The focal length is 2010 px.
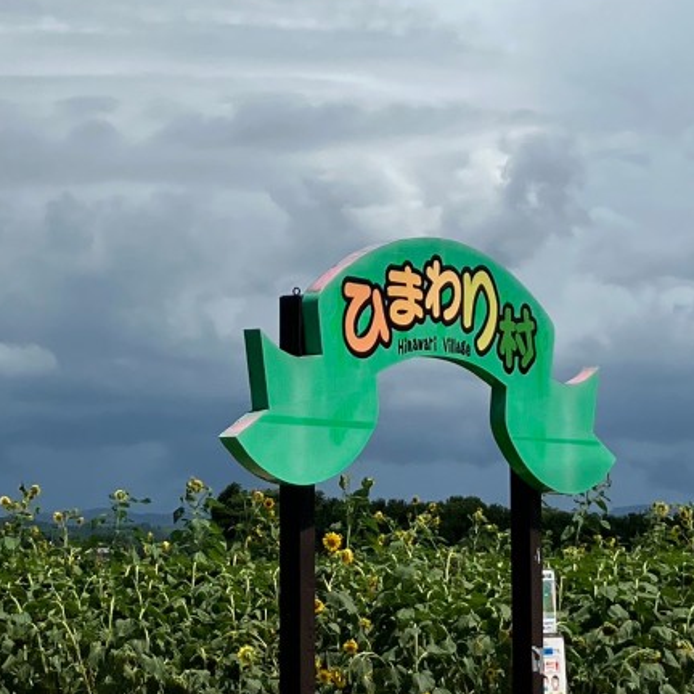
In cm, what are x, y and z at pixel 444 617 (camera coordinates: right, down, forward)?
(72, 201, 1511)

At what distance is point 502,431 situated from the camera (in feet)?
39.8

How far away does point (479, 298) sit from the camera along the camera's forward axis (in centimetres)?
1189

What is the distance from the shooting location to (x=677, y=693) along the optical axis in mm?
15806

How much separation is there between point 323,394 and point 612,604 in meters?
6.35

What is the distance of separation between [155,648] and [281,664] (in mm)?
4004

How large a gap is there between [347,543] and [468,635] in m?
3.94

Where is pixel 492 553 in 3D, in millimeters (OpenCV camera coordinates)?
(1318, 1884, 18555)

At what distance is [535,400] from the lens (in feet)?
40.8

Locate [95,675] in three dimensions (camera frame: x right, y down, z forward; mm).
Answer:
(-1818, 2378, 14518)

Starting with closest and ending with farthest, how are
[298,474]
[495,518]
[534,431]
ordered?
1. [298,474]
2. [534,431]
3. [495,518]

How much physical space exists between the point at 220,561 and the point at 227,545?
1.61 metres

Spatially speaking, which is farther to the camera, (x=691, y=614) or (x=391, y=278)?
(x=691, y=614)

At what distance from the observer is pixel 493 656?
1480 centimetres

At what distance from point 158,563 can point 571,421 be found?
5326 mm

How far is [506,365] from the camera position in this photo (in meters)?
12.2

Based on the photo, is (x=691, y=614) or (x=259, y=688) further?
(x=691, y=614)

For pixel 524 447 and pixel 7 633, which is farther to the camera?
pixel 7 633

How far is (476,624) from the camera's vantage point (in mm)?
14989

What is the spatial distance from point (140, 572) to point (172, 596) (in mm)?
1175

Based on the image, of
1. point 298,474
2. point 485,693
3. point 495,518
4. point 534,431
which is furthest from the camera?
point 495,518

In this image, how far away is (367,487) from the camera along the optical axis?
19.2 m

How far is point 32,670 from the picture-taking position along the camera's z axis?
48.3 ft
